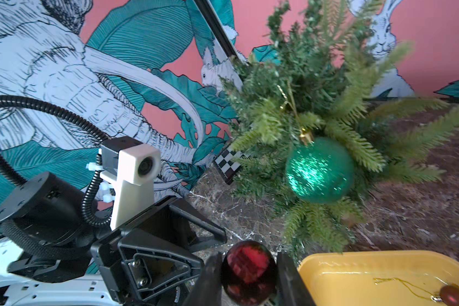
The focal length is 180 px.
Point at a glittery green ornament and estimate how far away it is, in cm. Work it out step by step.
Position in the image: (319, 167)
Opposite edges: (290, 186), (350, 157)
Span in pixels = √((350 - 290)² + (186 - 157)²) = 67 px
Real span ≈ 5.3 cm
Distance = focal length · real span / span in pixels = 180 · 5.3 / 67 = 14.2 cm
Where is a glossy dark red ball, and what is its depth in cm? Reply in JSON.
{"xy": [249, 271], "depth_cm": 8.2}
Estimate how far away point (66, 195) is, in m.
0.20
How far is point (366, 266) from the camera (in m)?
0.33
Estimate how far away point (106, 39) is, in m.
0.52
